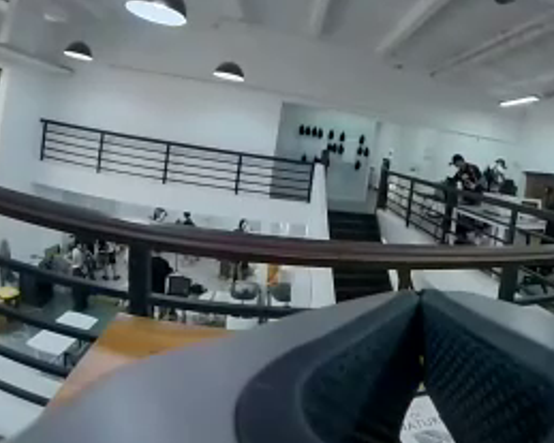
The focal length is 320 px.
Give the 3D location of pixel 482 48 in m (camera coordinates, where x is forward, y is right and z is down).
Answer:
(3.933, 3.153, -2.778)

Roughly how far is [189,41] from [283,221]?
159.04 inches

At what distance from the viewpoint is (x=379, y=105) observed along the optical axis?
6360 mm

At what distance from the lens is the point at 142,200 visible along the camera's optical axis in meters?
6.863

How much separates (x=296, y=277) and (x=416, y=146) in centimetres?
403.2

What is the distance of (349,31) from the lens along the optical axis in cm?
523.5

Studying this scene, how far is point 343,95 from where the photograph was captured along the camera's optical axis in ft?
20.732

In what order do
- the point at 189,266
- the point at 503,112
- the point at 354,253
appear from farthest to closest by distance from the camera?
the point at 189,266 → the point at 503,112 → the point at 354,253

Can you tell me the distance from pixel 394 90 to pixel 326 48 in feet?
5.755

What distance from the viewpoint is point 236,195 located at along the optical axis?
22.729 ft

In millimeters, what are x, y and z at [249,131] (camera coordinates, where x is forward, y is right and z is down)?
(6799, -627, -1808)

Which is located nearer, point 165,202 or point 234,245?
point 234,245

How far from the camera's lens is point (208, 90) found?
660.3 cm

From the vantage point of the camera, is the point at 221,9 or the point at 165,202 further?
the point at 165,202

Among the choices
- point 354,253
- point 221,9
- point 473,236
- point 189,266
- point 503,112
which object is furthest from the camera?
point 189,266

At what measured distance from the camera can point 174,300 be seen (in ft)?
3.566

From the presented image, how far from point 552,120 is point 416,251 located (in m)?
6.757

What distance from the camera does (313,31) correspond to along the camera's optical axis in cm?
550.1

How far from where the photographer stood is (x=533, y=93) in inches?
179.43

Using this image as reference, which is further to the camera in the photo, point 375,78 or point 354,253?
point 375,78

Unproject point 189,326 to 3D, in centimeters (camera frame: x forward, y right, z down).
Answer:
(94.7, -24.3, 28.2)

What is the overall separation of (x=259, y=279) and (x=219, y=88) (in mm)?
4168

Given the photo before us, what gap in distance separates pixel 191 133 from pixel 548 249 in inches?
262.84
